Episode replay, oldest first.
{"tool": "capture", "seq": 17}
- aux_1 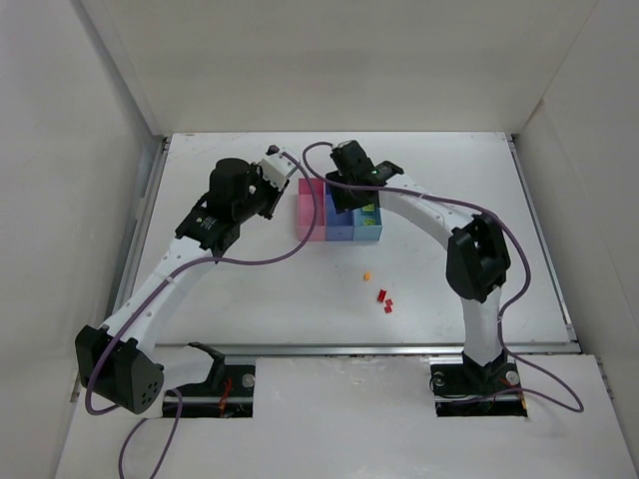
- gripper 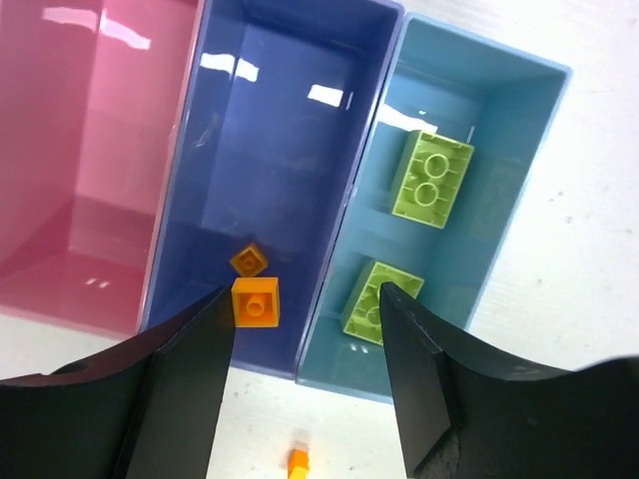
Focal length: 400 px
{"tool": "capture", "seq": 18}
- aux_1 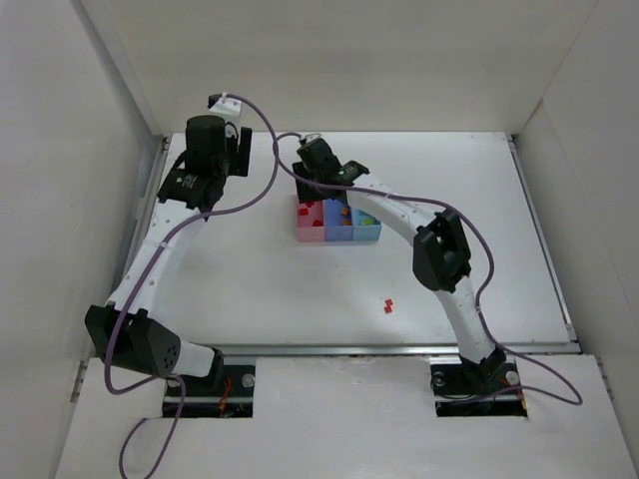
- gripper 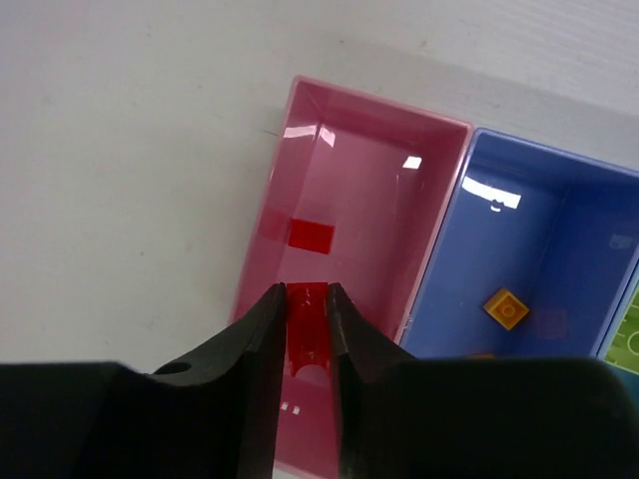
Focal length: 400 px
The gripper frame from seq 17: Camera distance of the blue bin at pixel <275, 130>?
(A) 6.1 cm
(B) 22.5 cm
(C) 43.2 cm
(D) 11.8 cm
B
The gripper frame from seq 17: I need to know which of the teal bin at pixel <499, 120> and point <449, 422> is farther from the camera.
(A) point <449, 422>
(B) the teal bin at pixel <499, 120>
B
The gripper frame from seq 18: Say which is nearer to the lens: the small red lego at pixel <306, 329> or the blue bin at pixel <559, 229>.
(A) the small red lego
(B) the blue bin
A
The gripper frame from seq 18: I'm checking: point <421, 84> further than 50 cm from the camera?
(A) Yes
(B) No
B
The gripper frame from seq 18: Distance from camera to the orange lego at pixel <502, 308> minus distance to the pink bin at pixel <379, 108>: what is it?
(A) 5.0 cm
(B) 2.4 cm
A
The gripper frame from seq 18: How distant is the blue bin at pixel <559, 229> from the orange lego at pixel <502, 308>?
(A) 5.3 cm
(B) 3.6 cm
A
